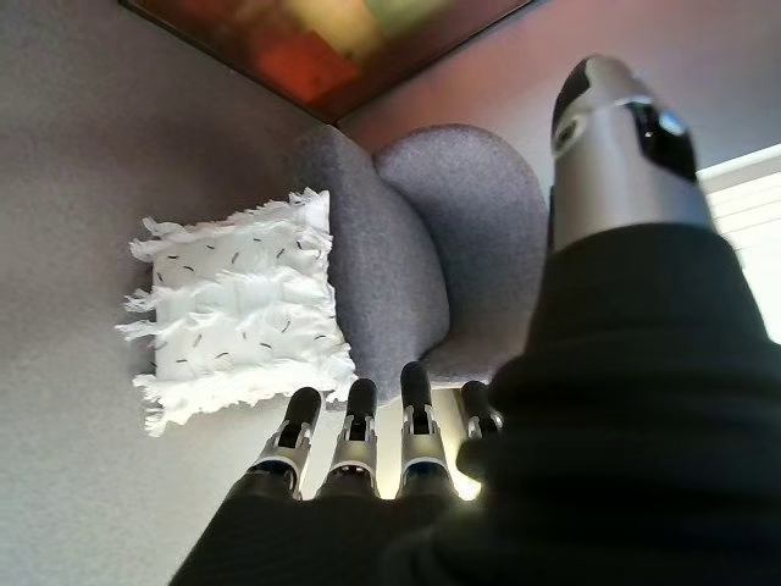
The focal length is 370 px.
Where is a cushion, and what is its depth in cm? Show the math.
Location: (237, 305)
Edges: (121, 333), (333, 293)
Apparent size = √((333 − 121)² + (333 − 293)²) = 216 px
True size ≈ 40.8 cm
Distance = focal length × true size / apparent size = 370 × 40.8 / 216 = 69.9 cm
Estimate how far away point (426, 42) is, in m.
1.342
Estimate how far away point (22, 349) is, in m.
0.587
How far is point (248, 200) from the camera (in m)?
1.104
